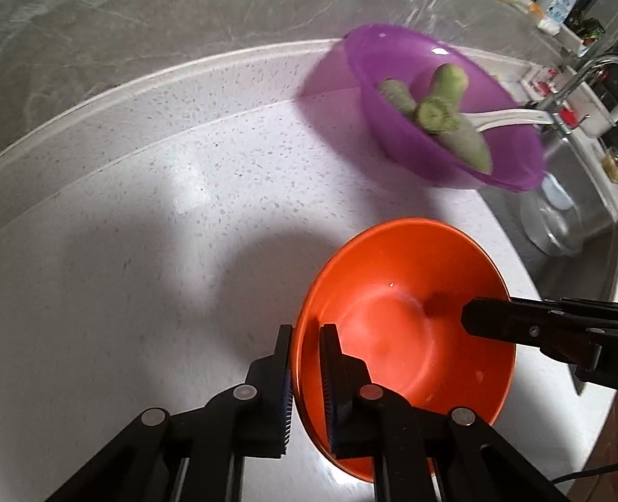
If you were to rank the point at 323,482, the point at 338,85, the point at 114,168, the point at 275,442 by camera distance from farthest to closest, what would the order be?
the point at 338,85 > the point at 114,168 > the point at 323,482 > the point at 275,442

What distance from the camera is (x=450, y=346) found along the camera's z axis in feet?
0.52

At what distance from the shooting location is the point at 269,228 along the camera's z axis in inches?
9.10

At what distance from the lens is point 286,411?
76 millimetres

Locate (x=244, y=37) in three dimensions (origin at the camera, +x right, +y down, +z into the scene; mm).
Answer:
(-54, -183, 202)

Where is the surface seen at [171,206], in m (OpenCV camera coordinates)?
(-0.111, -0.036, 0.220)

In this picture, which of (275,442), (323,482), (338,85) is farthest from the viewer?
(338,85)

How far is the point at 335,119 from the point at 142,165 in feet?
0.66

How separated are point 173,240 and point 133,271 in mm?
40

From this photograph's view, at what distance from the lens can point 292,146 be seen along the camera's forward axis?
0.883 ft

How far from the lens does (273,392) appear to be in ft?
0.27

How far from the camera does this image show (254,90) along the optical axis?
0.25 meters

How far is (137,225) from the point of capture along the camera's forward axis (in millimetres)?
208

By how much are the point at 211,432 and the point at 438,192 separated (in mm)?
300

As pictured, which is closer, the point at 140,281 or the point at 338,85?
the point at 140,281

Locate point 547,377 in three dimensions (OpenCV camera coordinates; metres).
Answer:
(0.261, 0.135, 0.224)

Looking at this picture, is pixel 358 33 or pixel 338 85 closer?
pixel 358 33

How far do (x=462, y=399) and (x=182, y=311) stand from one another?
19.0cm

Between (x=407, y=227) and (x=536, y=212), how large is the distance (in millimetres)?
799

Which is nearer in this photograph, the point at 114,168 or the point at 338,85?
the point at 114,168

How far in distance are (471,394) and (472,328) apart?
1.54 inches

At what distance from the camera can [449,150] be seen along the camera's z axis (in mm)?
217

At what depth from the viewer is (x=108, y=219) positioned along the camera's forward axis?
20.3 centimetres
